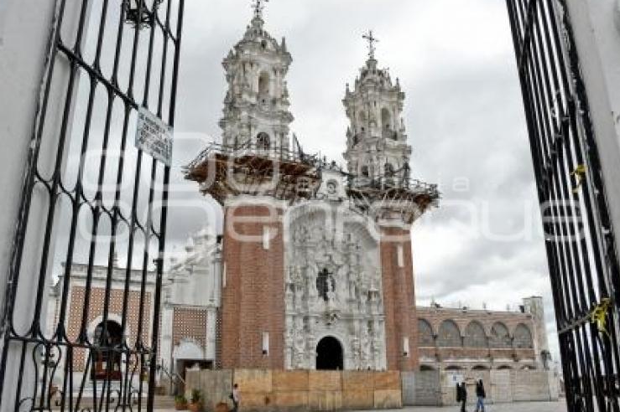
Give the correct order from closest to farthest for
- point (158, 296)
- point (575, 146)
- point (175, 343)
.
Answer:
point (575, 146)
point (158, 296)
point (175, 343)

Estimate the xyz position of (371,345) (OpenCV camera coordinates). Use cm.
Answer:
(300, 683, 2760)

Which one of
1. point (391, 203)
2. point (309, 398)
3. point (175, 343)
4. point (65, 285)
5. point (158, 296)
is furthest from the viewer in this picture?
point (391, 203)

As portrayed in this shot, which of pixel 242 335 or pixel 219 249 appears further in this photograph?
pixel 219 249

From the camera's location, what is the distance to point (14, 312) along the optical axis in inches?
131

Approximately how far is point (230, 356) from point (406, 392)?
24.8ft

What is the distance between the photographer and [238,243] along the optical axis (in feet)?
81.6

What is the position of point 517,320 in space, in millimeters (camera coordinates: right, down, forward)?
(16469, 9094, 44644)

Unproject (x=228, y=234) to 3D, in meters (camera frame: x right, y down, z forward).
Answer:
(-3.63, 1.25, 25.11)

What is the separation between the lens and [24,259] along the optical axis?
11.3 feet

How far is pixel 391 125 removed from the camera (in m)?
34.0

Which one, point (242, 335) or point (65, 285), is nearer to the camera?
point (65, 285)

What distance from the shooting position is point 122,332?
411 cm

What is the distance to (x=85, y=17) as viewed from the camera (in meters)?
4.03

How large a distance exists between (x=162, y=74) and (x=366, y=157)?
92.3ft

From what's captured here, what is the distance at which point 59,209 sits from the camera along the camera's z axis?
3825 mm

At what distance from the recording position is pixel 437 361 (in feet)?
128

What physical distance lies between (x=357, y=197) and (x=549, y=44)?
2641 centimetres

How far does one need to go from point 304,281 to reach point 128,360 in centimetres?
2300

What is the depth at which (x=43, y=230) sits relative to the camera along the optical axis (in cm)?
362

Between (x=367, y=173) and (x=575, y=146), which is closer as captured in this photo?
(x=575, y=146)

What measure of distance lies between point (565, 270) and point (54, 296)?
73.2 feet

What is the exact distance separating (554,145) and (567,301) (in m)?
1.01
